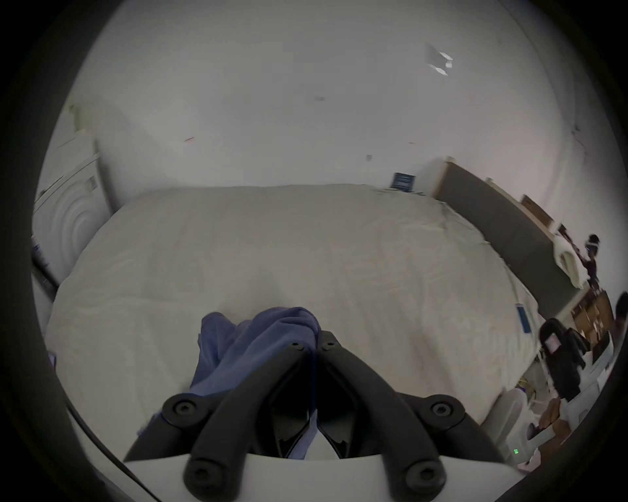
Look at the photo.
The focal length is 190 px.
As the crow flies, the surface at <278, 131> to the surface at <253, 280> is 743 millimeters.
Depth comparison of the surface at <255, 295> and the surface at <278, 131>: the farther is the surface at <278, 131>.
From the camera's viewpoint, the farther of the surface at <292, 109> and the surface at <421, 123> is the surface at <421, 123>.
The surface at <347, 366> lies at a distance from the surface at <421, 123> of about 1311 millimeters.
